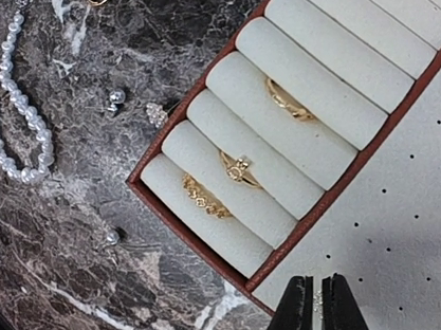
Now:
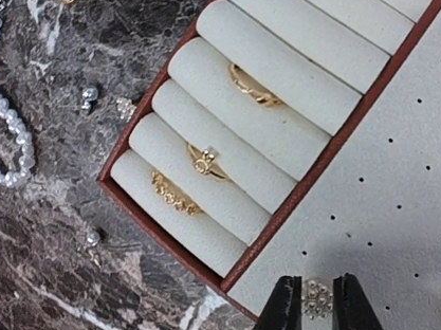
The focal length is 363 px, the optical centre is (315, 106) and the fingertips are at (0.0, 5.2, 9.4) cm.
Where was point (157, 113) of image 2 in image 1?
[191, 121]
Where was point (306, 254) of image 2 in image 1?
[329, 257]
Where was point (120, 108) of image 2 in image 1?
[150, 113]
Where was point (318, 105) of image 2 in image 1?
[350, 122]
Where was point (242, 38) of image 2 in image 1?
[281, 56]
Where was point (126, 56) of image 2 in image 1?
[155, 62]
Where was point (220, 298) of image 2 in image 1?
[239, 298]
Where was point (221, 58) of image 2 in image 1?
[258, 73]
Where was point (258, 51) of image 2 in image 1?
[295, 69]
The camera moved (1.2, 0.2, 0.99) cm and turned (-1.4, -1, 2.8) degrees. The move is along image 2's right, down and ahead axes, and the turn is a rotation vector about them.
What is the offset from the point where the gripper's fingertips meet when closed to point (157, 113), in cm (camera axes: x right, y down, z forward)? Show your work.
Match in image 1: (191, 121)
Lens distortion: too large to triangulate
Estimated depth: about 11.6 cm
Right of the camera: about -5.4 cm
Down from the camera: about 0.2 cm
From the fingertips = (right, down, depth) - fingertips = (-5.4, 0.2, 11.6) - (0.0, 5.2, 9.4) = (-5.4, -5.0, 2.2) cm
Is that point where the fingertips would close? no
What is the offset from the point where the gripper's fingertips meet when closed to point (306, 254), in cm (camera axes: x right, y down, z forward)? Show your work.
Match in image 1: (329, 257)
Lens distortion: too large to triangulate
Estimated depth: about 10.5 cm
Right of the camera: about -0.3 cm
Down from the camera: about 4.5 cm
From the fingertips = (right, down, depth) - fingertips = (-0.3, 4.5, 10.5) - (0.0, 5.2, 9.4) = (-0.3, -0.7, 1.1) cm
Is that point where the fingertips would close? maybe
